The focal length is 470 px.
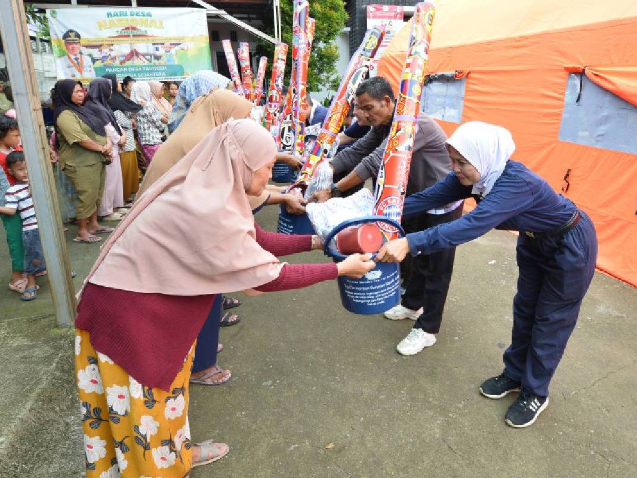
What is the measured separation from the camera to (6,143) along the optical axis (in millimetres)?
3770

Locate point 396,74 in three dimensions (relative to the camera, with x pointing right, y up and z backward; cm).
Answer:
(136, 284, -807)

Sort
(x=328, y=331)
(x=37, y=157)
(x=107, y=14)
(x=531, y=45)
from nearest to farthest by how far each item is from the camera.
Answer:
(x=37, y=157) < (x=328, y=331) < (x=531, y=45) < (x=107, y=14)

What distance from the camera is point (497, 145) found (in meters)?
2.08

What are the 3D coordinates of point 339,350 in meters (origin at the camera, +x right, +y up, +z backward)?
(0.14, -0.75, -3.13)

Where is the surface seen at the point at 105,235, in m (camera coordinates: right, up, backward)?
(-2.44, 0.04, -5.42)

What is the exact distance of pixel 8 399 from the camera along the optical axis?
96.3 inches

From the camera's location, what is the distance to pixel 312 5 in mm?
13382

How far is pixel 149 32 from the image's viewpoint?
10.4 metres

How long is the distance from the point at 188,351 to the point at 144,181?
3.28 ft

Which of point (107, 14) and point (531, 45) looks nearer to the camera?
point (531, 45)

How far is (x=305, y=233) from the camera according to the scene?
3.03 m

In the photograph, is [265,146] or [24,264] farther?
[24,264]

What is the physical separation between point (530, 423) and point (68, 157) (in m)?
4.74

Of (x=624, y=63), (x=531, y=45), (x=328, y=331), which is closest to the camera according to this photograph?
(x=328, y=331)

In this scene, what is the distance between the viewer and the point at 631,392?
2.69m

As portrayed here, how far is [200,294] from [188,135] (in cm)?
107

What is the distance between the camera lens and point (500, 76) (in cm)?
576

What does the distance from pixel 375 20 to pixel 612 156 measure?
13071 millimetres

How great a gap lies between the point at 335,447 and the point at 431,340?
3.69 feet

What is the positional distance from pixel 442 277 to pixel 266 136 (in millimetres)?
1744

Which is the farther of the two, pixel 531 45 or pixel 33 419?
pixel 531 45

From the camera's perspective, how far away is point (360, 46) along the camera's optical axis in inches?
152
